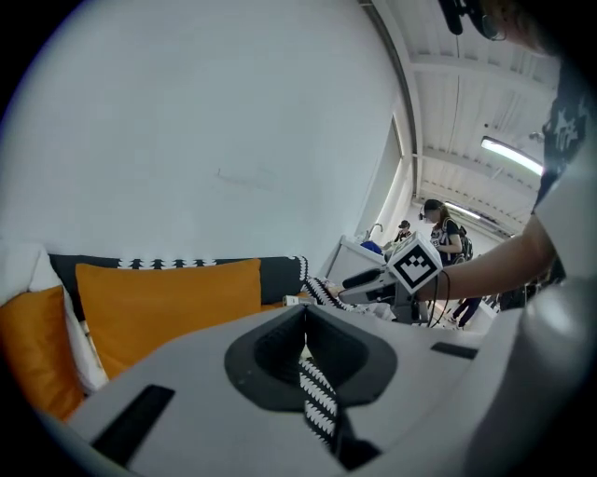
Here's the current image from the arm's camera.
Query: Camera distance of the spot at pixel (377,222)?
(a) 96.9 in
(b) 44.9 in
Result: (a)
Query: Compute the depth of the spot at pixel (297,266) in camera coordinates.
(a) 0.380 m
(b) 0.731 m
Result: (b)
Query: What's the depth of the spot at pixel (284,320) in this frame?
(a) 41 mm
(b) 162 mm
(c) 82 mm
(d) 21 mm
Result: (c)
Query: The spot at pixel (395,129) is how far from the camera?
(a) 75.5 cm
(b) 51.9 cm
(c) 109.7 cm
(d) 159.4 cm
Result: (d)
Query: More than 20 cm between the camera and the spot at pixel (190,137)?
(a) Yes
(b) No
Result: (a)
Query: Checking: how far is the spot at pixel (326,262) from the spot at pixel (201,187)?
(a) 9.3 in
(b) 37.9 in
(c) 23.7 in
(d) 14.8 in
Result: (b)
